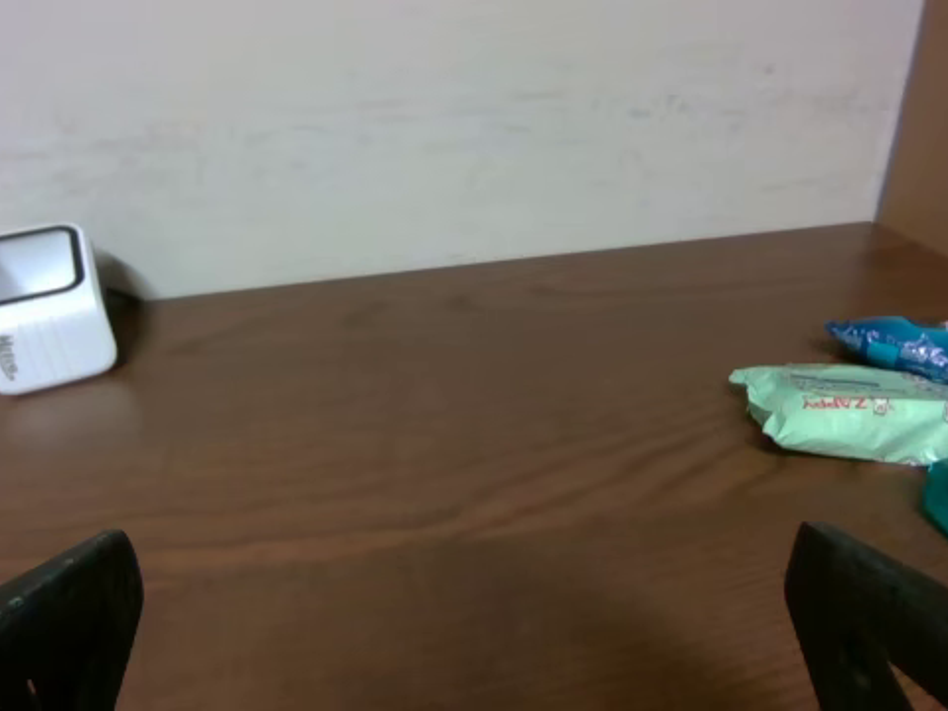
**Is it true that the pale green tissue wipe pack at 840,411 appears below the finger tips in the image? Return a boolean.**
false

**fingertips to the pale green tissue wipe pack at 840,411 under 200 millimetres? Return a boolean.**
false

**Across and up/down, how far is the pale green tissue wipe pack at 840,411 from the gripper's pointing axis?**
right 212 millimetres; down 105 millimetres

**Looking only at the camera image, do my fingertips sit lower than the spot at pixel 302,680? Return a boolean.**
false

